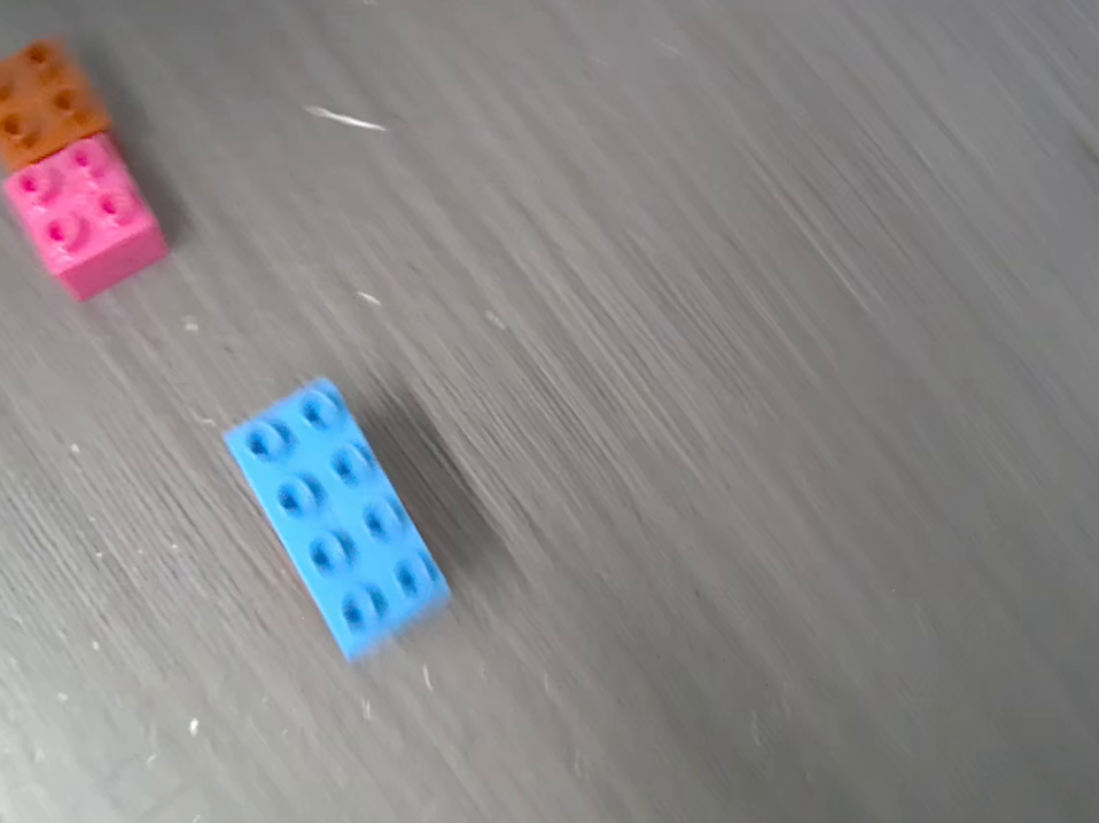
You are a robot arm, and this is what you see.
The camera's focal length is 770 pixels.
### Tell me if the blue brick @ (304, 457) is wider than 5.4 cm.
No

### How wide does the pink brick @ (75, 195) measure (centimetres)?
3.2

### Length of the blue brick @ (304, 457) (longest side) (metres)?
0.064

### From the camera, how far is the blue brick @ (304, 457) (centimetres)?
20.2

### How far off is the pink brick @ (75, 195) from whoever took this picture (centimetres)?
22.7

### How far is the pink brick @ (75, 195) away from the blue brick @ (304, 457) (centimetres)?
10.7

